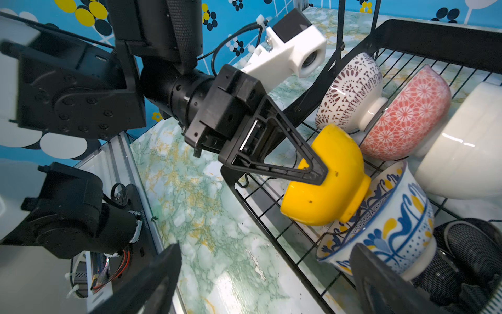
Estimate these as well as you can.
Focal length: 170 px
Say the move that gets the fingers lined up with the dish rack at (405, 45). In cm, please.
Answer: Needs 26.9cm right and 11.1cm up to point at the dish rack.
Which direction and how far sideways to align the fingertips with the yellow bowl at (314, 205), in cm?
Answer: Should be 4.6cm right.
do i go right to grab the blue-yellow patterned bowl at (391, 224)? Reply YES or NO.
Answer: YES.
